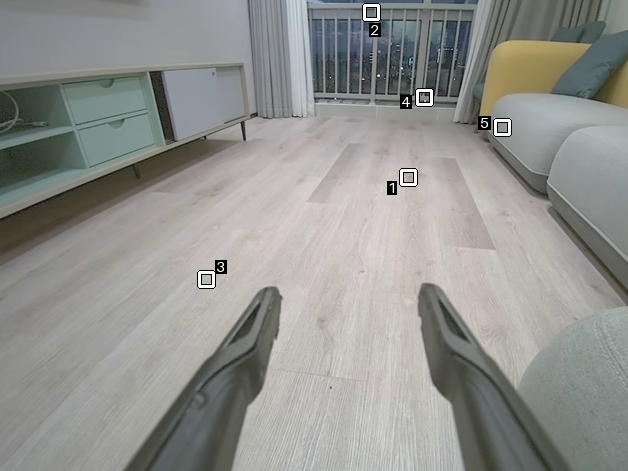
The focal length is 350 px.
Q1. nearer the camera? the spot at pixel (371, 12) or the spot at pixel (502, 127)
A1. spot at pixel (502, 127)

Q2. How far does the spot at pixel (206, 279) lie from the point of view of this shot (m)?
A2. 1.06

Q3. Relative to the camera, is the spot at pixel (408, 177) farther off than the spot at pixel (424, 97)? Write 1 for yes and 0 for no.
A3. 0

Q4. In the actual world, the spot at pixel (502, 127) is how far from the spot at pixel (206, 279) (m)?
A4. 1.99

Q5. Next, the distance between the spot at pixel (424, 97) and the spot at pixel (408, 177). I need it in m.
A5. 2.30

